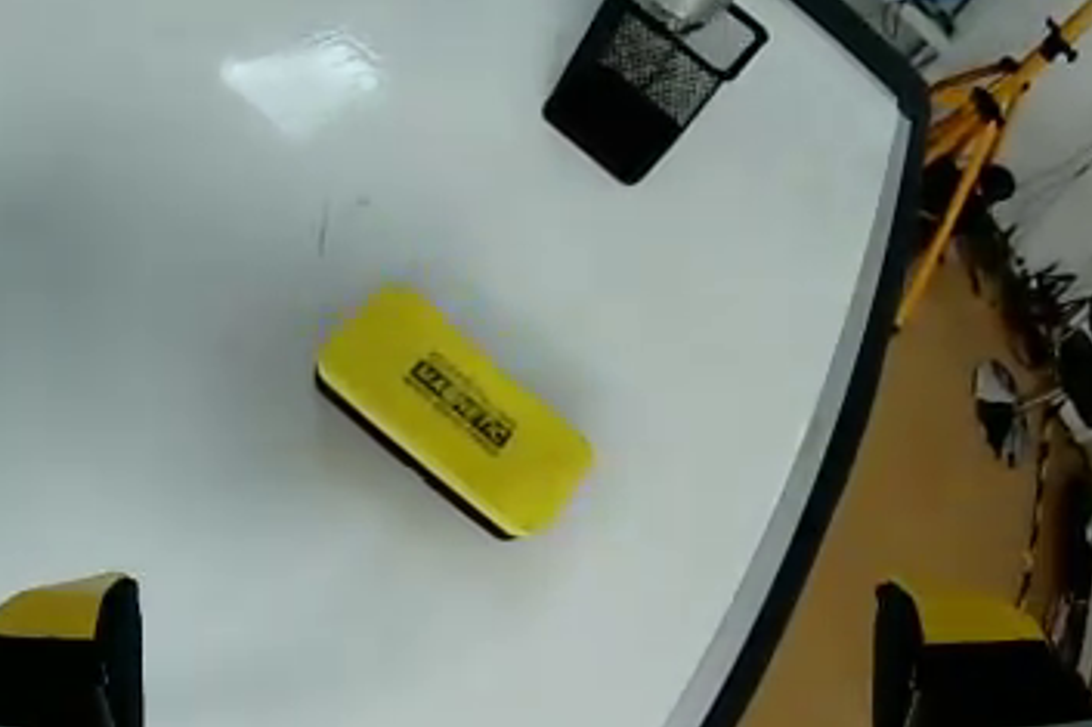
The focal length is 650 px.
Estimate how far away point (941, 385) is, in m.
1.579
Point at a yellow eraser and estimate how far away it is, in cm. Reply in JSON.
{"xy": [406, 372], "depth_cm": 24.5}
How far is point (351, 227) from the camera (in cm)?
29.6
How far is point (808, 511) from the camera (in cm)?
31.4
